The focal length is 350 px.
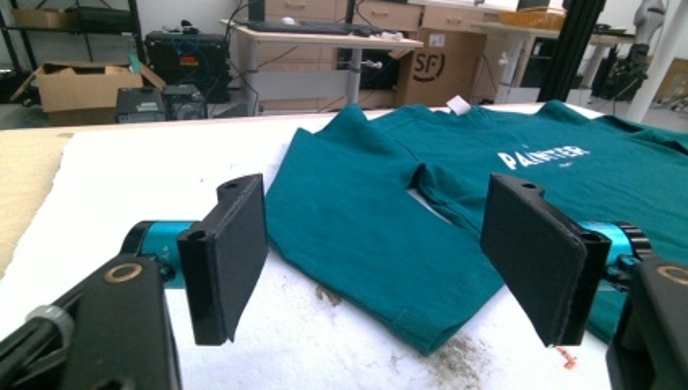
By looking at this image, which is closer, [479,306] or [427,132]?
[479,306]

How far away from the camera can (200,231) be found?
7.3 cm

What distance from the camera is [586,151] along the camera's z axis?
1.351ft

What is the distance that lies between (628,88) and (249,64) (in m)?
2.875

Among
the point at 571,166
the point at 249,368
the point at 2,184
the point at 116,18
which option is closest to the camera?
the point at 249,368

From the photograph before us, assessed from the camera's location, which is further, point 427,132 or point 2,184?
point 427,132

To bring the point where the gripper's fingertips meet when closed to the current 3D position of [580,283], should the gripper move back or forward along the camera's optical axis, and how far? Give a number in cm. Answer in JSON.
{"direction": "back", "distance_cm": 4.2}

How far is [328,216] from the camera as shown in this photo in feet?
0.778

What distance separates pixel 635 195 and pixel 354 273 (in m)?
0.288

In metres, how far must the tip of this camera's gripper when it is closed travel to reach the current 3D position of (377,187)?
0.164

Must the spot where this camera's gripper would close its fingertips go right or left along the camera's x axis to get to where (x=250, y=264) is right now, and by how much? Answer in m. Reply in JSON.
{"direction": "left", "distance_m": 0.034}

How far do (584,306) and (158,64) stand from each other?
2.440 m

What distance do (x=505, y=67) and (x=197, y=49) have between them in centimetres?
196.6

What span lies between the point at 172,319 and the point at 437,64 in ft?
8.395

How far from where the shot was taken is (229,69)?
2163mm

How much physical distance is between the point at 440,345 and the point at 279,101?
188.3cm

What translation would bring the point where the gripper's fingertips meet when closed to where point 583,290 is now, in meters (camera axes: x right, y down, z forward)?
(0.040, 0.012, -0.041)

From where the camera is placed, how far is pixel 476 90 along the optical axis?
261.8 cm

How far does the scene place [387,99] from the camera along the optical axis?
2486 millimetres

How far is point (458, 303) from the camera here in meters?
0.179

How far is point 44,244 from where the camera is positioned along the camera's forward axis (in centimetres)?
19.4

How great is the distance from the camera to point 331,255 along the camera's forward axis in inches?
8.07

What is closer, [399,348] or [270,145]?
[399,348]

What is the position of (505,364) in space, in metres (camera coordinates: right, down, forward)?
(0.071, 0.074, 0.154)

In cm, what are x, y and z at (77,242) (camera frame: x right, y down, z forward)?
(-15.1, 2.7, 19.7)

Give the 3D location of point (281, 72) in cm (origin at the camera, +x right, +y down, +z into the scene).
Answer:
(-30.7, -60.1, 172.4)

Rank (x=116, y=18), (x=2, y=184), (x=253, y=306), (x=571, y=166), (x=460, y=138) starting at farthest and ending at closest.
(x=116, y=18), (x=460, y=138), (x=571, y=166), (x=2, y=184), (x=253, y=306)
